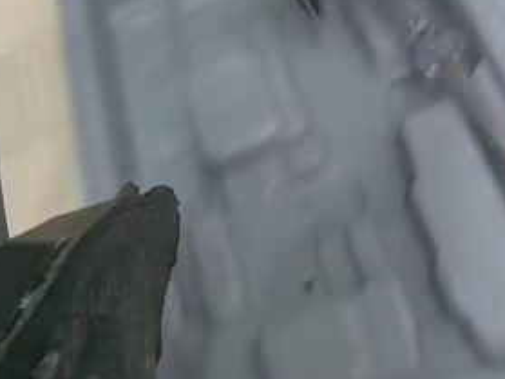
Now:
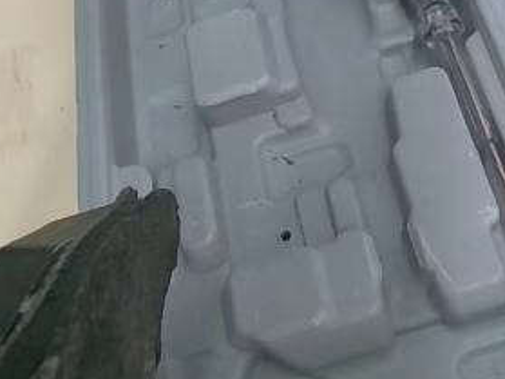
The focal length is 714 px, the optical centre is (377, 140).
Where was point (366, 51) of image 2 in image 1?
[371, 88]
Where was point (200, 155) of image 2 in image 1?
[213, 208]
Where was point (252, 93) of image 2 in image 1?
[262, 143]
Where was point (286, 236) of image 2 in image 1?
[311, 285]
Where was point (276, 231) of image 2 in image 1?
[299, 280]
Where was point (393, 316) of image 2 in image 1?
[428, 361]
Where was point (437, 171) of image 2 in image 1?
[458, 210]
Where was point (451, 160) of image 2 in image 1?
[472, 198]
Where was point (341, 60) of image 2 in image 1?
[346, 98]
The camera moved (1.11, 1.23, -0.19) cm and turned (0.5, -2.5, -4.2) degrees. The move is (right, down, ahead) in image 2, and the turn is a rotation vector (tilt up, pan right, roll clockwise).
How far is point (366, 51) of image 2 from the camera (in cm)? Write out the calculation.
Match in image 1: (371, 88)
Lens distortion: small
With the camera's turn undone = (371, 88) rotated by (-0.5, 2.5, 4.2) degrees = (406, 95)
Disparity in y = 95 - 51 = 44 px
Pixels from centre = 95 - 140 = -45 px
Depth = (focal length · move down - pixels from centre · move ahead) / disparity = (714 · 1.23 - (-45) · (-0.19)) / 44 = (878.22 - 8.55) / 44 = 869.67 / 44 = 19.8 cm
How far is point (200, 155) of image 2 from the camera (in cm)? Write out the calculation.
Match in image 1: (213, 208)
Lens distortion: small
With the camera's turn undone = (213, 208) rotated by (-0.5, 2.5, 4.2) degrees = (241, 203)
Disparity in y = 203 - 155 = 48 px
Pixels from centre = 203 - 140 = 63 px
Depth = (focal length · move down - pixels from centre · move ahead) / disparity = (714 · 1.23 - 63 · (-0.19)) / 48 = (878.22 - (-11.97)) / 48 = 890.19 / 48 = 18.5 cm
